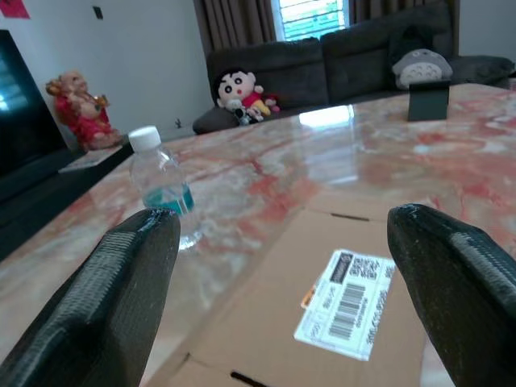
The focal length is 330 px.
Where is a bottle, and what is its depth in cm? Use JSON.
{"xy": [156, 175], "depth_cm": 33.7}
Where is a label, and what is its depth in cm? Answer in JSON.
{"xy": [339, 322], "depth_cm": 22.6}
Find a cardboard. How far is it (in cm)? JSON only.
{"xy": [247, 340], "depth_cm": 22.6}
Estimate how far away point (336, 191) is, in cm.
42.3
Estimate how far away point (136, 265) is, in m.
0.07
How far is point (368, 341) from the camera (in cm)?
21.0
